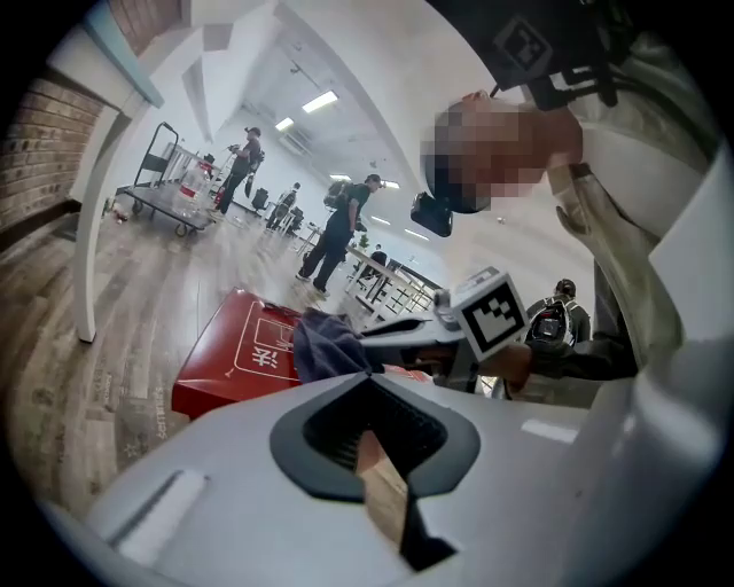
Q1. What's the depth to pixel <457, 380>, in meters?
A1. Roughly 0.151 m from the viewpoint.

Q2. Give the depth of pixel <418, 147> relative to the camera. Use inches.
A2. Looks like 77.4 in.

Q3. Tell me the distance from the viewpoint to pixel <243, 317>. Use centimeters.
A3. It's 17.0 cm away.

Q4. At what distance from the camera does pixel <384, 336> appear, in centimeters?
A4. Its depth is about 19.5 cm.

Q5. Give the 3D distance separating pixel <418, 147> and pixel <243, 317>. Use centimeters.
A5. They're about 287.0 cm apart.

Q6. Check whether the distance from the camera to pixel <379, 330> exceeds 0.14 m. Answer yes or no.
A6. yes

